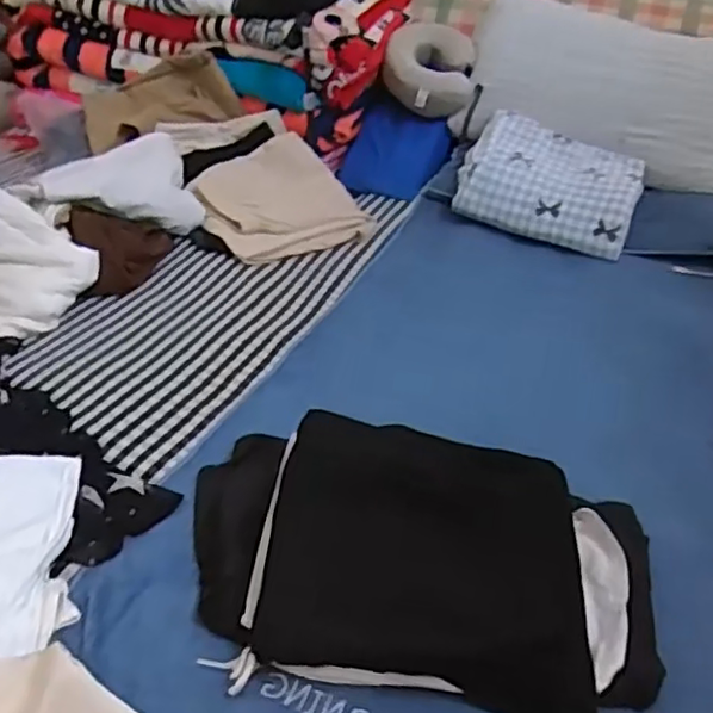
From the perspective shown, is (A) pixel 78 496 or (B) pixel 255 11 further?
(B) pixel 255 11

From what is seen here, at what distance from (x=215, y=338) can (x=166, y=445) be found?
278 millimetres

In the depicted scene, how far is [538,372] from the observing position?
114.1cm

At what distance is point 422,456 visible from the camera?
32.52 inches

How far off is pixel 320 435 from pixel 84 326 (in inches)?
21.64

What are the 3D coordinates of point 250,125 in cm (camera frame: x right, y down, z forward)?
(-24.3, -53.2, 167.6)

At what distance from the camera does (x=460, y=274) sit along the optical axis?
1406 mm

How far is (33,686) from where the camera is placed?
0.599 m

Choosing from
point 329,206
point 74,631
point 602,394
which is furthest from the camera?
point 329,206

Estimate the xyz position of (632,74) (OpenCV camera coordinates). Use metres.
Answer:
(0.622, -0.636, 1.638)

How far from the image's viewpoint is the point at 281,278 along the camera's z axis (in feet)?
4.429

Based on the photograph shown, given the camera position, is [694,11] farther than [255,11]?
Yes

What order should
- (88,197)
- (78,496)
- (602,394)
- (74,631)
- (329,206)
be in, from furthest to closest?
(329,206) > (88,197) > (602,394) > (78,496) > (74,631)

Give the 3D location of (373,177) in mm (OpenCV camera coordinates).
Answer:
(43, -444, 1799)

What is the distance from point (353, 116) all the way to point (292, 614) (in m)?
1.316

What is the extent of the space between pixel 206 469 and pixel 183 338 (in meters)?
0.333

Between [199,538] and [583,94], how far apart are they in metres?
1.389

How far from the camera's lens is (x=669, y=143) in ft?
5.328

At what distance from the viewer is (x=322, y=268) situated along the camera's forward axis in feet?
4.559

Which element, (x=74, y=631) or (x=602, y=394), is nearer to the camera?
(x=74, y=631)

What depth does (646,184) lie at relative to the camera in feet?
5.439

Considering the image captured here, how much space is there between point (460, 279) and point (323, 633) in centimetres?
82.1

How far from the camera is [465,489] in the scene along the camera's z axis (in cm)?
80.3
